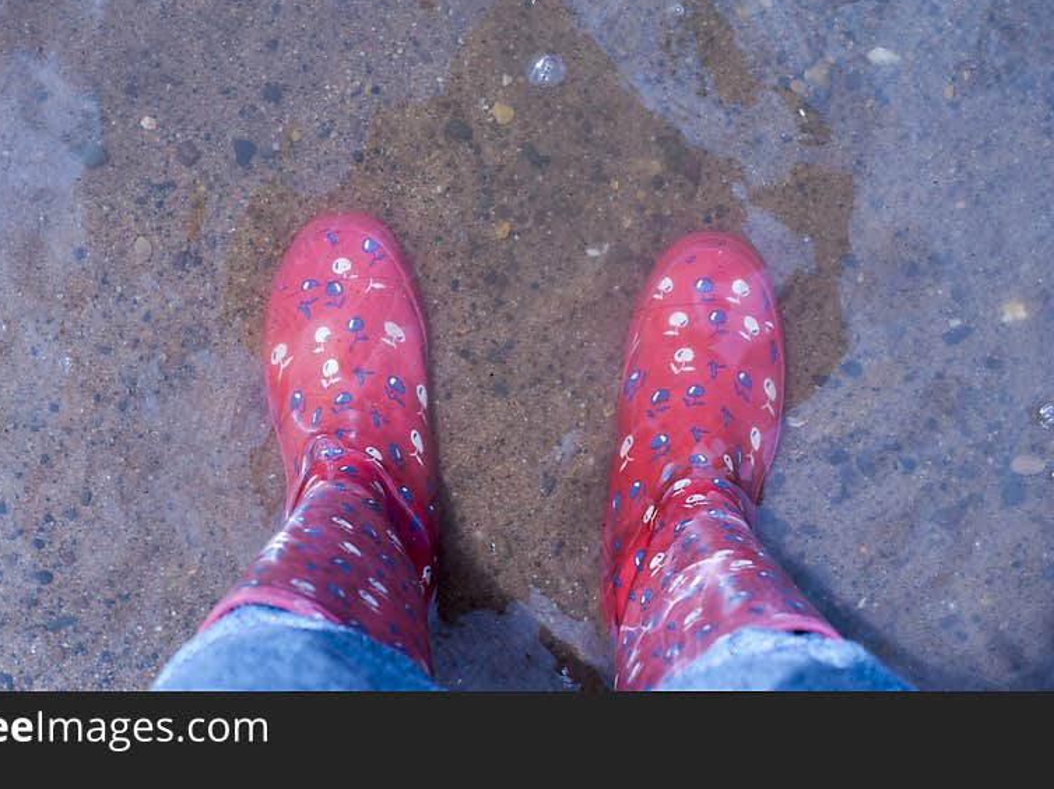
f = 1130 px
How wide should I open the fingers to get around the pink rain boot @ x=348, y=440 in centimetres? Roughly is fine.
roughly 10 cm
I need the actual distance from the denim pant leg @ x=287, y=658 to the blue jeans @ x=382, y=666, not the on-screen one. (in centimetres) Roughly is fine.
roughly 5 cm
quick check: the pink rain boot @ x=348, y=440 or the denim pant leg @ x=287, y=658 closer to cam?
the denim pant leg
